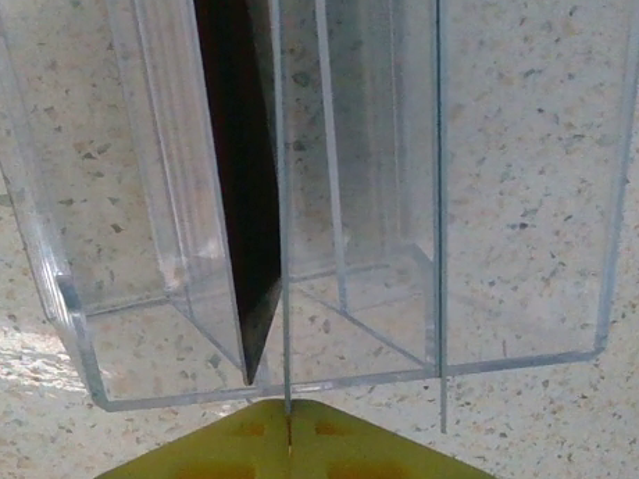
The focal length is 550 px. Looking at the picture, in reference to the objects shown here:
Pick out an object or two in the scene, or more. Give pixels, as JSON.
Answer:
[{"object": "edge-on credit card", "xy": [285, 381]}]

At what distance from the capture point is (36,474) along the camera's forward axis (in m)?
0.159

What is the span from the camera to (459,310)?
177mm

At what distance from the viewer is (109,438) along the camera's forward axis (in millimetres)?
161

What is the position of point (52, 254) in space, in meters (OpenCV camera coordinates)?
(-0.070, 0.004, 0.137)

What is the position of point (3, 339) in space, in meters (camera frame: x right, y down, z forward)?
(-0.085, 0.027, 0.141)

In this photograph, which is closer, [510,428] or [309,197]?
[309,197]

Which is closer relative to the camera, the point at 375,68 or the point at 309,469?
the point at 309,469

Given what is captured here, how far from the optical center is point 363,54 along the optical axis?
14.0cm

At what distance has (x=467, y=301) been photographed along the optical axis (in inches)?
6.98

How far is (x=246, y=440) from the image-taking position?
7.6cm

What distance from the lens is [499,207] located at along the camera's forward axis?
16.8cm

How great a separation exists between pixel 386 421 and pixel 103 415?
0.092 meters

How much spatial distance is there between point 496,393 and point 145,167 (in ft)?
0.466

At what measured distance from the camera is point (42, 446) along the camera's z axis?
0.156 meters

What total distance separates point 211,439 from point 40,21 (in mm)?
101

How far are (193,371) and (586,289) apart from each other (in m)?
0.133

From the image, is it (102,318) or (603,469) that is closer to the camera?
(102,318)
